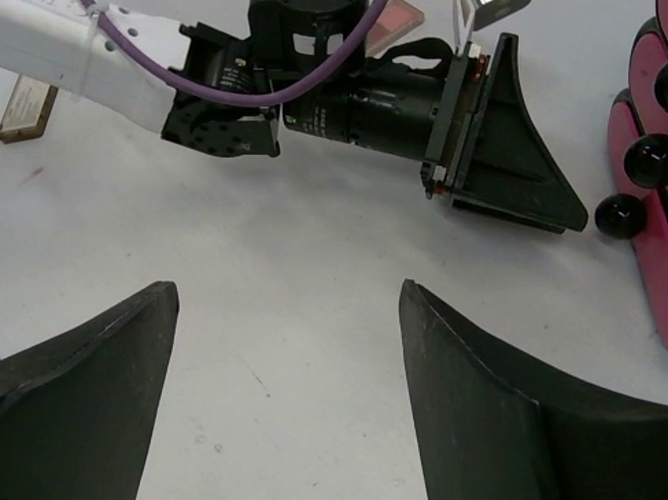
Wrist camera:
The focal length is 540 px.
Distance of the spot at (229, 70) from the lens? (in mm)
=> I'd estimate 352 millimetres.
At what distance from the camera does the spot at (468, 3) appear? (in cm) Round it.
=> 33 centimetres.
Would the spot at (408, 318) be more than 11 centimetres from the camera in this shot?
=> yes
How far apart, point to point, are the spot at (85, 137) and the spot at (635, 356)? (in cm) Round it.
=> I'd say 53 centimetres.
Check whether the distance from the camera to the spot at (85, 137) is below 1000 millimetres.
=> yes
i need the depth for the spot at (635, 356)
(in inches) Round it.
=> Its depth is about 13 inches.
